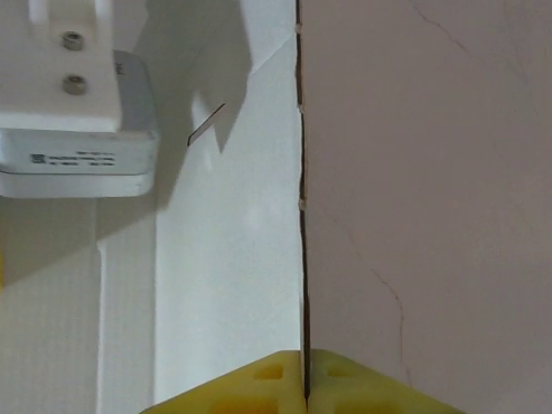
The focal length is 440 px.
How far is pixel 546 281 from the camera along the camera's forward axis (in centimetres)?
32.8

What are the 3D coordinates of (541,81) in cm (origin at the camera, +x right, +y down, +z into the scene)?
(23.5, -11.2, 37.6)

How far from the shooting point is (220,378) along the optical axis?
3.05 inches

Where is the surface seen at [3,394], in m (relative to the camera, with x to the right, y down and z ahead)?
(-0.112, 0.078, 0.185)

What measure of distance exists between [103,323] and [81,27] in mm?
134

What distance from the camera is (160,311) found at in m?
0.21

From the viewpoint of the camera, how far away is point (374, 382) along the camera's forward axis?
0.07 meters

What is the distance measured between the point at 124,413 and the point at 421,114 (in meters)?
0.26

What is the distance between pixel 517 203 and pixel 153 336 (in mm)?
282

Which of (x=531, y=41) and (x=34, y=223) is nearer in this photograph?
(x=34, y=223)

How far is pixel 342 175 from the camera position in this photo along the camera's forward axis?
10.72 inches

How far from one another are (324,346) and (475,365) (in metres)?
0.12

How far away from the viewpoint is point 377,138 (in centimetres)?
29.0

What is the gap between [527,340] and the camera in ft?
1.01

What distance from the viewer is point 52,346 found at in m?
0.20

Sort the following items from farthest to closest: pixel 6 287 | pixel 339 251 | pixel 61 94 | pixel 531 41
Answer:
pixel 531 41 > pixel 339 251 > pixel 6 287 > pixel 61 94

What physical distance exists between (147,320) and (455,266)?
20.2cm

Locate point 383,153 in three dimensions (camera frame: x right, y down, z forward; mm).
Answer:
(71, -35, 289)

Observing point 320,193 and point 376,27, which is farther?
point 376,27

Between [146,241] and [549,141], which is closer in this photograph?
[146,241]

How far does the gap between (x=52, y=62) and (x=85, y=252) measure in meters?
0.12

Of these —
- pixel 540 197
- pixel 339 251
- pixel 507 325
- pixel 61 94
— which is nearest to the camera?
pixel 61 94

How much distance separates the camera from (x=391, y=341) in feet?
0.86
